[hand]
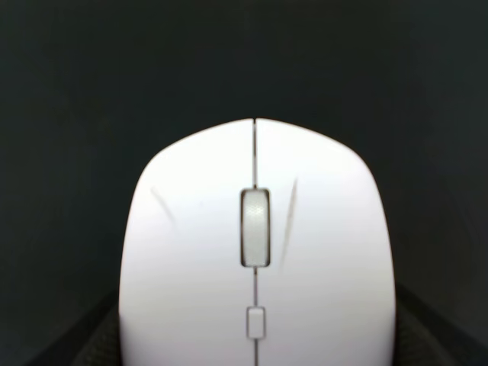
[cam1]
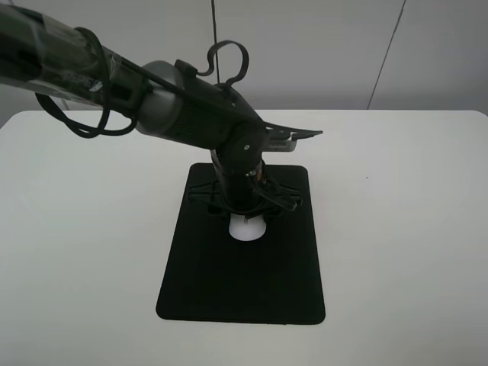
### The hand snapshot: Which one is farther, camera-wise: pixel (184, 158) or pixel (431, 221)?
Pixel (431, 221)

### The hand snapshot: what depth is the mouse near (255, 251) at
About 9.0 centimeters

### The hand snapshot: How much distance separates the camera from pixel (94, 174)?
About 12.4 centimeters

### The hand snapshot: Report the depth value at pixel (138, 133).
About 12.3 centimeters

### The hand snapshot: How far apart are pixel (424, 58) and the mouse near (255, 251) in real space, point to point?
About 7.5 centimeters

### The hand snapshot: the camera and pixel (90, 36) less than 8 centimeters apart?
No

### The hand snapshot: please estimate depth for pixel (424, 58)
About 12.6 centimeters

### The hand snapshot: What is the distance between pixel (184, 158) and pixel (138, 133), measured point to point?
About 3.3 centimeters

